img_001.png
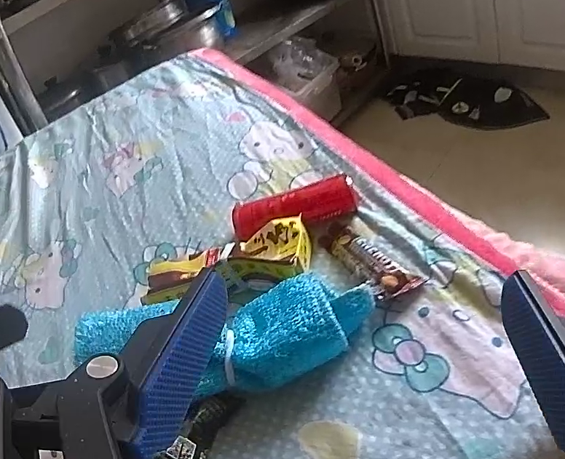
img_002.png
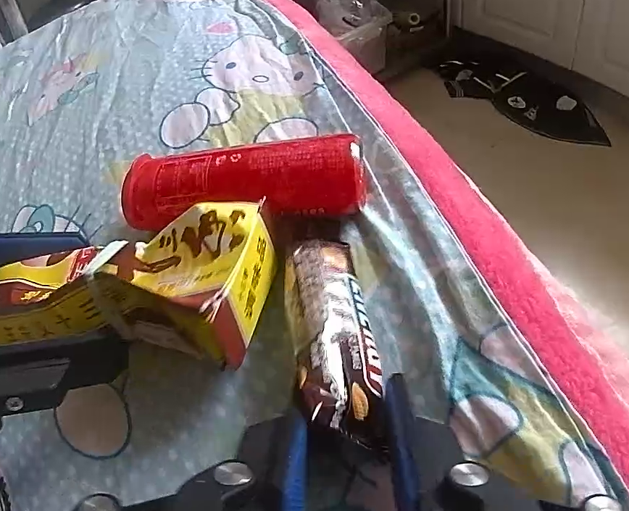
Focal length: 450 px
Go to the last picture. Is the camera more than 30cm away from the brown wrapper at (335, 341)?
no
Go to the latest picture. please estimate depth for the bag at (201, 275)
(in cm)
12.5cm from the camera.
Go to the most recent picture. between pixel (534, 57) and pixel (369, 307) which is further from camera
Pixel (534, 57) is further.
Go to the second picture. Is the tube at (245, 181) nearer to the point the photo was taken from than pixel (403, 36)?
yes
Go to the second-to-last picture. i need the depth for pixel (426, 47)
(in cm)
I'd say 146.0cm.
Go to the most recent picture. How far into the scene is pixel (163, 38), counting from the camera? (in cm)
30.6cm or so.
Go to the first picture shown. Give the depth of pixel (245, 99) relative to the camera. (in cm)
51.9cm.
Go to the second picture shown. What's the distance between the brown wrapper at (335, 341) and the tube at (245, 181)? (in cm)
approx 6.6cm
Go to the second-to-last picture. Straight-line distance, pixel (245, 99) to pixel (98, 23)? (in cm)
About 94.9cm, straight-line.
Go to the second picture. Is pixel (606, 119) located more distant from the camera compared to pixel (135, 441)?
yes
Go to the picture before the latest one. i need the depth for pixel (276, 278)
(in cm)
I'd estimate 29.0cm.
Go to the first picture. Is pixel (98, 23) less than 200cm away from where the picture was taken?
yes
